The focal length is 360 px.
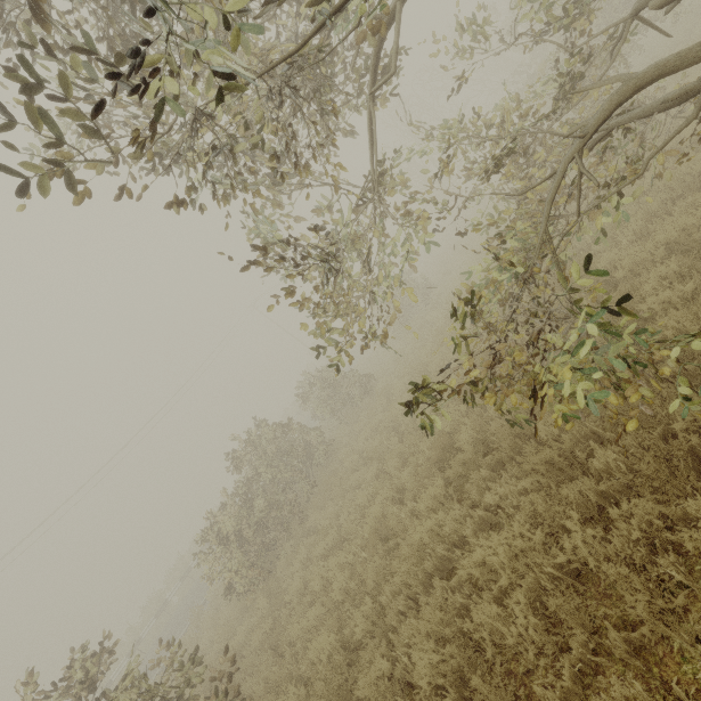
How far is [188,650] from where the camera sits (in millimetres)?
12671

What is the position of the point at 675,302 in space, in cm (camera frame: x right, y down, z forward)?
(400, -59, 452)

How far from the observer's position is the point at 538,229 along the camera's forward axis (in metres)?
3.83

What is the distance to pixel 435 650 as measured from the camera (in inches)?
164

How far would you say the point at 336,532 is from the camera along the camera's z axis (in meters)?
8.90

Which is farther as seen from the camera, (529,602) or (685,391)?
(529,602)

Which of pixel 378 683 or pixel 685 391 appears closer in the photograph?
pixel 685 391

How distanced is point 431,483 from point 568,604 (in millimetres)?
3691

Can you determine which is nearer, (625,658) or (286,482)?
(625,658)

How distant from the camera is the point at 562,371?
2.38 metres

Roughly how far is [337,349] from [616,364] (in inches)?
122

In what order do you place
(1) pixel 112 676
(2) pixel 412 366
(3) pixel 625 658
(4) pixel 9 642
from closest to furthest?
(3) pixel 625 658 → (2) pixel 412 366 → (1) pixel 112 676 → (4) pixel 9 642

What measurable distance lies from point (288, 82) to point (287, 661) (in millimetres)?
8923

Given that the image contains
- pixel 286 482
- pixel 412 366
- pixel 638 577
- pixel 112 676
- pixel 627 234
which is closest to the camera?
pixel 638 577

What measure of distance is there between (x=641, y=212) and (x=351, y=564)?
28.8ft

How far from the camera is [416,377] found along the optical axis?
1207 cm

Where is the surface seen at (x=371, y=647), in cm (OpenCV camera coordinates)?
(29, 423, 518)

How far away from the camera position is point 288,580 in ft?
31.9

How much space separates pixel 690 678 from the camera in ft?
8.66

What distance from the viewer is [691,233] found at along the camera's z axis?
535 centimetres

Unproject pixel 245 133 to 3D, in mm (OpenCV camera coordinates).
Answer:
(-746, -1540, 2596)

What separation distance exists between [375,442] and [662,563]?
27.1ft
